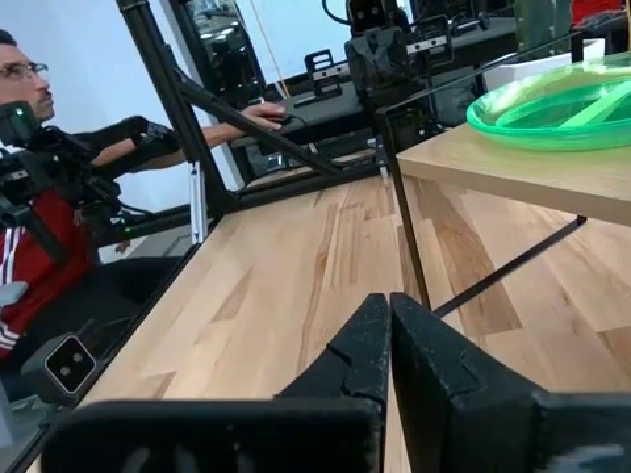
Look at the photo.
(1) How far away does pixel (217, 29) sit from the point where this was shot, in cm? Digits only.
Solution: 370.7
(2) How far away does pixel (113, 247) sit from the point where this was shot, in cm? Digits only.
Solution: 89.9
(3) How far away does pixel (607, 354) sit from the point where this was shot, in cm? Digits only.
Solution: 26.7
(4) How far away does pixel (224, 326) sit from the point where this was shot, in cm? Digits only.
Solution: 45.8
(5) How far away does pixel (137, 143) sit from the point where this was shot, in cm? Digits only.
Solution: 90.0
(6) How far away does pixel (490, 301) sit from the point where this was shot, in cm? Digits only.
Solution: 35.2
